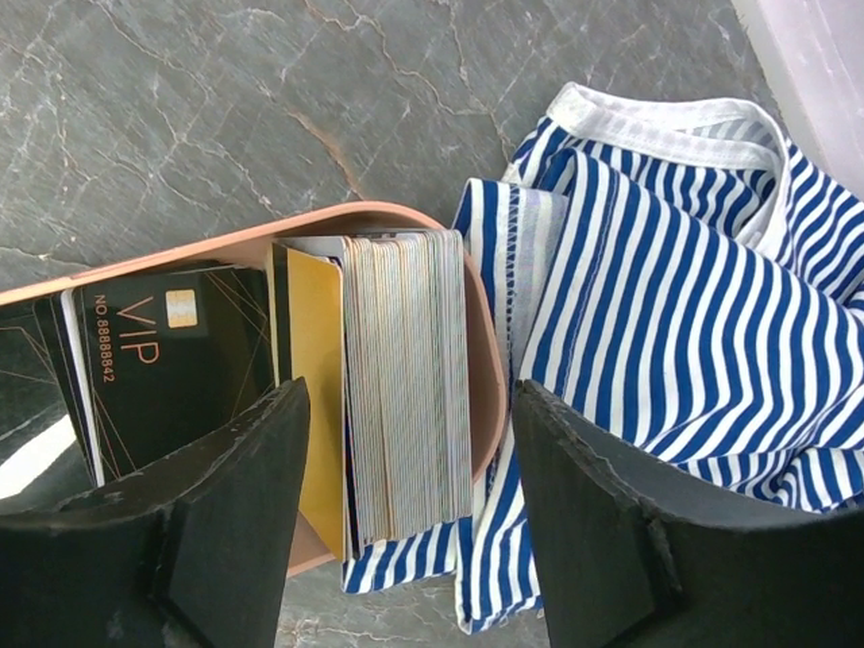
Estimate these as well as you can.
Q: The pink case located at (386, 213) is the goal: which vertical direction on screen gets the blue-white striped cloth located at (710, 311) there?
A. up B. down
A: A. up
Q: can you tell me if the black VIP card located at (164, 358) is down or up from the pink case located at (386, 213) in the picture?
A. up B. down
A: B. down
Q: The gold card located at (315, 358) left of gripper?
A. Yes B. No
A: A. Yes
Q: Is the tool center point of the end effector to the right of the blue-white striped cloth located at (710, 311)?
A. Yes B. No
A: B. No
